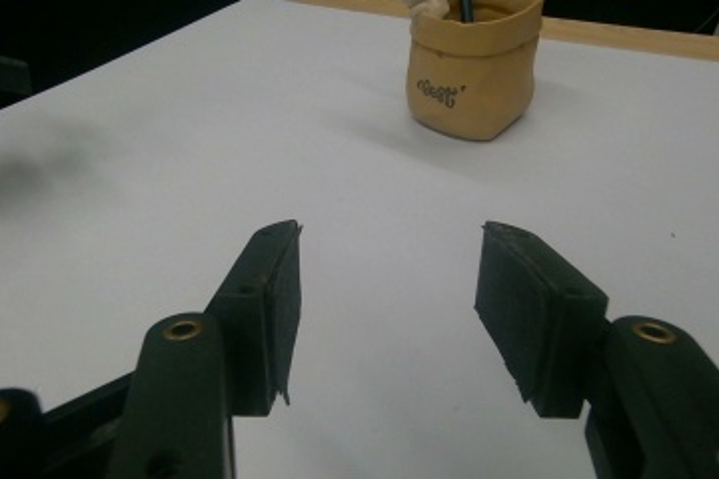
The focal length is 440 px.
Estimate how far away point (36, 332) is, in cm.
23.5
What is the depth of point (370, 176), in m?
0.28
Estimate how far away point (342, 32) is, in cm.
47.1
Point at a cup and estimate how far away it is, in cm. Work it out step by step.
Pixel: (474, 70)
Edge pixels: (408, 70), (532, 70)
Size in pixels = 532 - 408 = 124 px
Real size ≈ 7.7 cm
Depth = focal length * real size / size in pixels = 440 * 7.7 / 124 = 27.3 cm
